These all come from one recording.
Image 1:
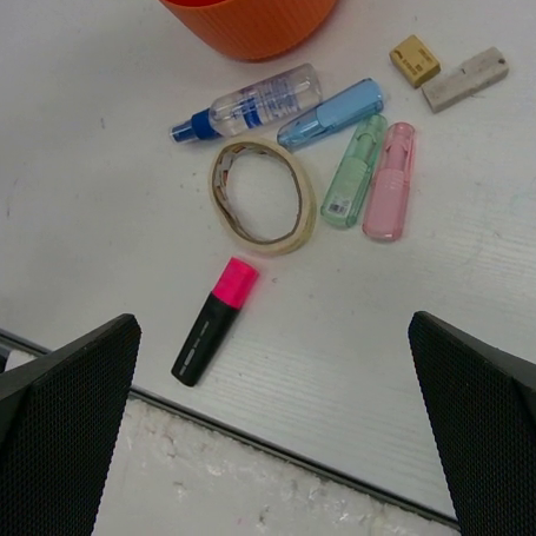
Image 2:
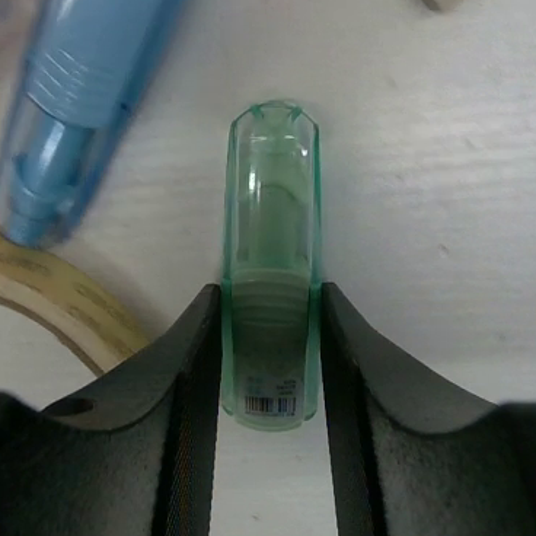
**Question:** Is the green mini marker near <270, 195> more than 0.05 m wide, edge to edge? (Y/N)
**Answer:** N

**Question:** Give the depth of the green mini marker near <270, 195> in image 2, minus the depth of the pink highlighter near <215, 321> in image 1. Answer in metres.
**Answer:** -0.222 m

